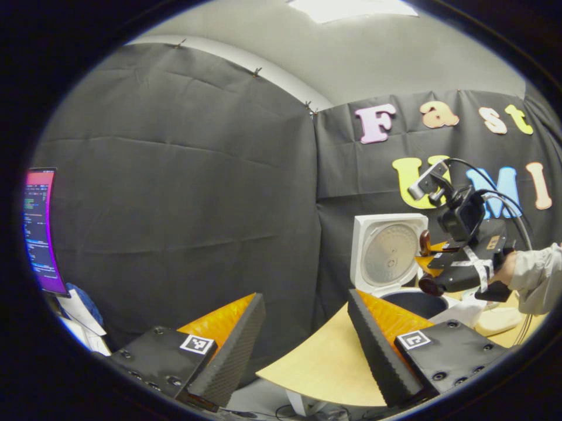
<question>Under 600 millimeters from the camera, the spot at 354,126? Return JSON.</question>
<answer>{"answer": false}</answer>
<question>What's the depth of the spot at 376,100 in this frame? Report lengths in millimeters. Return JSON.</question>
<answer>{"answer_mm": 1060}</answer>
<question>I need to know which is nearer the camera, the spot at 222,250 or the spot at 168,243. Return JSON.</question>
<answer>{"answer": "spot at 168,243"}</answer>
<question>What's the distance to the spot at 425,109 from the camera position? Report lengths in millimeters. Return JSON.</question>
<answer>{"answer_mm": 785}</answer>
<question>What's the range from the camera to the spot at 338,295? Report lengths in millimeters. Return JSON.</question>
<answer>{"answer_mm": 1113}</answer>
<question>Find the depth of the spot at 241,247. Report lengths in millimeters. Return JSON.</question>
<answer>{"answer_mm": 824}</answer>
